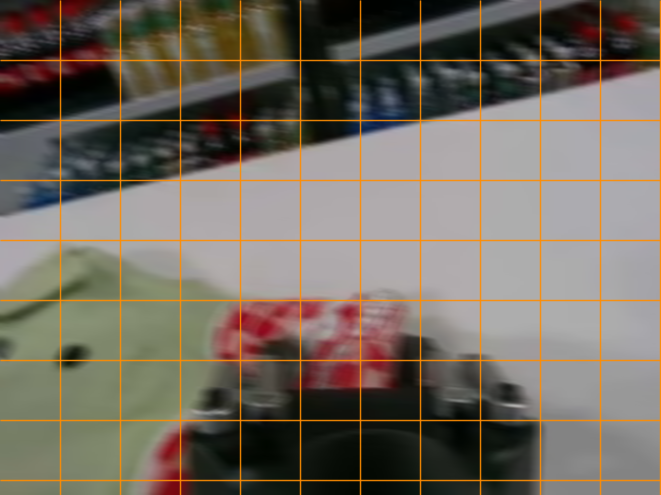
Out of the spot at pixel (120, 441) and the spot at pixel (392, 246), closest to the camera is the spot at pixel (120, 441).
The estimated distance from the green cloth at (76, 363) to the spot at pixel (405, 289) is 21.2 cm.
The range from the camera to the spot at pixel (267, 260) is 32.2 cm.
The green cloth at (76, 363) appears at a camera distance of 28.2 cm.
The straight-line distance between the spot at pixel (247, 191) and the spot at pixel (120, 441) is 23.9 cm.
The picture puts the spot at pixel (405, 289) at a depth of 26.6 cm.
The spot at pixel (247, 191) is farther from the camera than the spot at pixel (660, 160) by 10.8 cm.
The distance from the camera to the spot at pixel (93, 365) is 27.5 cm.
